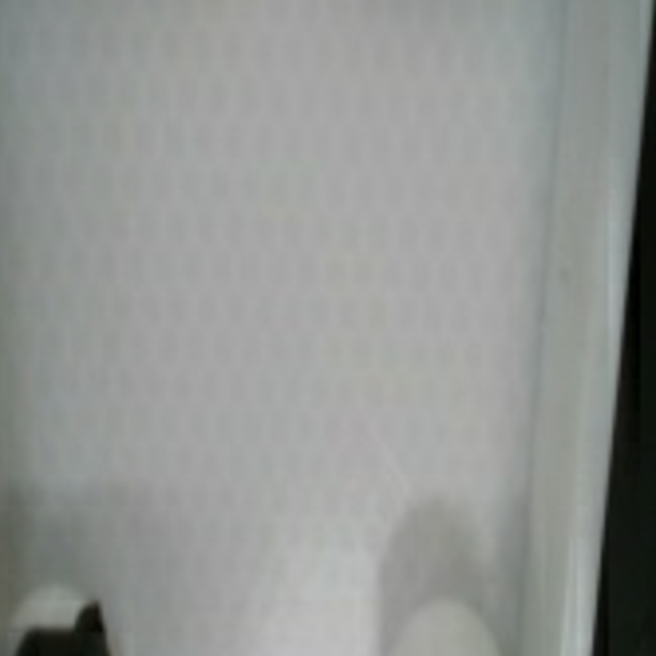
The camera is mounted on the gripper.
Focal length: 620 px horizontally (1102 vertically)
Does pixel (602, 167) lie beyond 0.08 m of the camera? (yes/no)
Yes
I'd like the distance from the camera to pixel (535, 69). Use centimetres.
14 cm
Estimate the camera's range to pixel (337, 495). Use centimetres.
16 cm
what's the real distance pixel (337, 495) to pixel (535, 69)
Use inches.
3 in
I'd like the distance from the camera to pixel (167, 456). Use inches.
6 in
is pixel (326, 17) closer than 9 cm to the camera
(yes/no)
No
